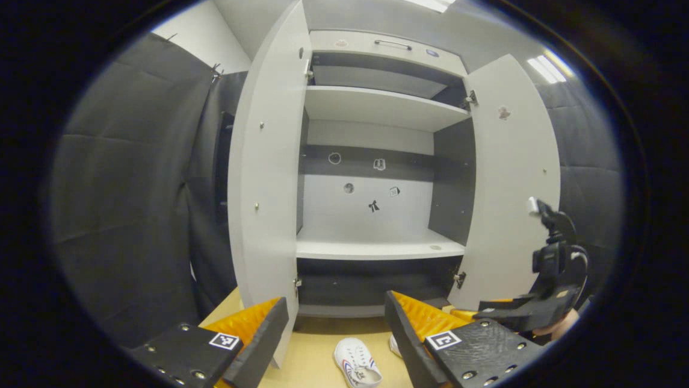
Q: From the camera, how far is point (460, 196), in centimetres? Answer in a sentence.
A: Seen from the camera, point (460, 196) lies at a depth of 41.3 cm.
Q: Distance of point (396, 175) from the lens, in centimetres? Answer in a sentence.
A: The camera sees point (396, 175) at a depth of 54.2 cm.
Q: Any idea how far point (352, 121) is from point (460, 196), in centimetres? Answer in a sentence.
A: distance from point (352, 121) to point (460, 196) is roughly 37.8 cm
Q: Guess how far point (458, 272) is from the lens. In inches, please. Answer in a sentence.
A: The depth of point (458, 272) is 14.1 in.
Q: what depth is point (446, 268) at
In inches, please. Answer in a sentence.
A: The estimated depth of point (446, 268) from the camera is 16.5 in.
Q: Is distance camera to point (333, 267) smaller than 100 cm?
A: yes
